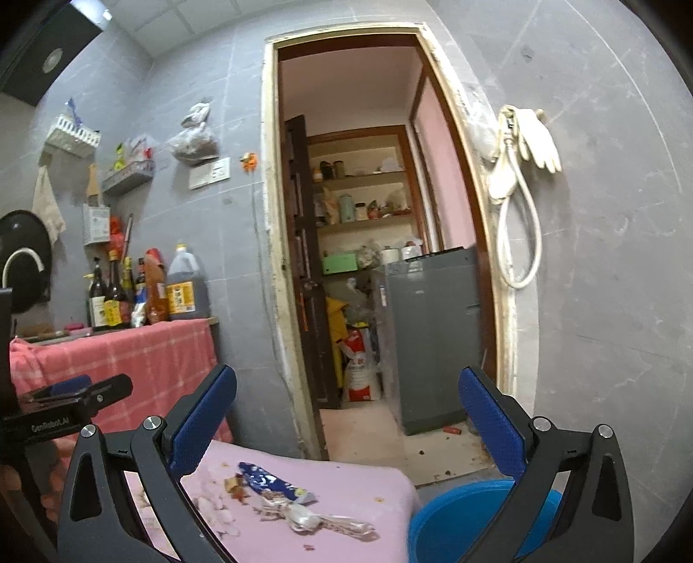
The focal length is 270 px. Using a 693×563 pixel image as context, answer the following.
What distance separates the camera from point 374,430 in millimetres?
1246

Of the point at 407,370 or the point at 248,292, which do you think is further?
the point at 407,370

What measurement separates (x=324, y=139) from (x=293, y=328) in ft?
5.856

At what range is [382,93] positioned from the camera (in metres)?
1.679

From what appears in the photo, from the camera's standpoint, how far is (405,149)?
6.300 ft

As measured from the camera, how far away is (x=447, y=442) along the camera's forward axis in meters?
0.994

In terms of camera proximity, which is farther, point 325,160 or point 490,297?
point 325,160

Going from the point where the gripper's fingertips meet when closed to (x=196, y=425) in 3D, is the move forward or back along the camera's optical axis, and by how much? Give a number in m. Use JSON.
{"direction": "back", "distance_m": 0.054}

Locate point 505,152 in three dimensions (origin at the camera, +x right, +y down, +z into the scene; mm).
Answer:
(466, -392, 589)

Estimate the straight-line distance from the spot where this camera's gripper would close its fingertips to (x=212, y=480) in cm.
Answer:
39.4

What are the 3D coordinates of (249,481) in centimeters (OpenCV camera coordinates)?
(-14.8, 30.4, 32.1)

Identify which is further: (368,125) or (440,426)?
(368,125)

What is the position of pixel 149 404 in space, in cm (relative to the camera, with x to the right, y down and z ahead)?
(-40.8, 24.3, 40.9)

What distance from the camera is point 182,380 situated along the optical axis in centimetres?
54.6

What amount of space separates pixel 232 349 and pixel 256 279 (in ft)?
0.788

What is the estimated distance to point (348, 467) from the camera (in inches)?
15.00

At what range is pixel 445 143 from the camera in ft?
4.278

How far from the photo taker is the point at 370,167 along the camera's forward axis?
2.065m

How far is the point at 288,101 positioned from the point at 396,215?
125.2 centimetres

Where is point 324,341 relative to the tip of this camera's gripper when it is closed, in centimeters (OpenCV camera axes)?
(-11.5, 28.1, 145.0)

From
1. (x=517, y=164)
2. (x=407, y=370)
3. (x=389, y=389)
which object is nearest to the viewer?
(x=517, y=164)

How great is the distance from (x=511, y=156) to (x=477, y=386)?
29.83 inches

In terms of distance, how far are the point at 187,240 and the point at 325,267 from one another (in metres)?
1.155

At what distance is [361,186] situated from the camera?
6.831 ft

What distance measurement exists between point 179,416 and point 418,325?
1.120m

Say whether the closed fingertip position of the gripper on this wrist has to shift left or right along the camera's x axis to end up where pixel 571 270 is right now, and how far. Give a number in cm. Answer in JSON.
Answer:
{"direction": "right", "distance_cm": 61.6}

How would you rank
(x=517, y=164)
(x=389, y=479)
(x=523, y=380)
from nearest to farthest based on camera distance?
(x=389, y=479) → (x=517, y=164) → (x=523, y=380)
